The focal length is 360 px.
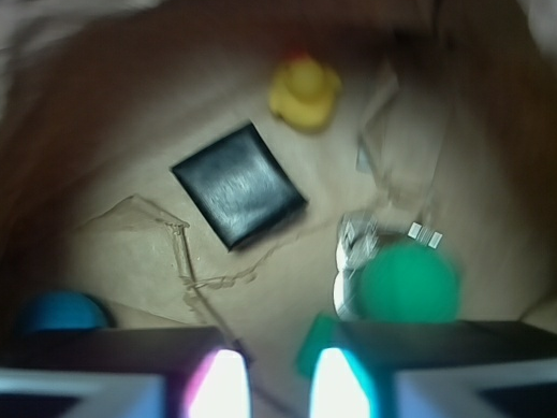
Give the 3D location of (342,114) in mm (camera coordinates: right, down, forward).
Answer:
(32, -47, 177)

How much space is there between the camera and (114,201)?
17.3 centimetres

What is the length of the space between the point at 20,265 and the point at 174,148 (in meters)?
0.10

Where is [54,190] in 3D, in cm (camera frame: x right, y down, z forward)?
(-11.0, -0.9, 16.6)

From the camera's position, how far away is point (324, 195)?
0.18 metres

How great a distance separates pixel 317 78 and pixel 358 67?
0.088ft

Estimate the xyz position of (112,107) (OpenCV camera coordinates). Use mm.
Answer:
(-78, -47, 163)

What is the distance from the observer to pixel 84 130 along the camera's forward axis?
16.1 centimetres

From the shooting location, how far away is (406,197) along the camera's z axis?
17.4 centimetres

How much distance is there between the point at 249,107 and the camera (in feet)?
0.58

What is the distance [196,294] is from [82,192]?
0.08 metres

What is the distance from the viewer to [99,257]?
0.17 meters

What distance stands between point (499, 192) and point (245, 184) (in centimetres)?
12.3

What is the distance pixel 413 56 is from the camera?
175 mm

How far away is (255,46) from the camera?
16.9cm

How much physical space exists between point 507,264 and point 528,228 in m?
0.02

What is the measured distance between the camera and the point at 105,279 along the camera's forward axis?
16.8 cm

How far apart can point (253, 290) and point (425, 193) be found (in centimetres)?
9.6
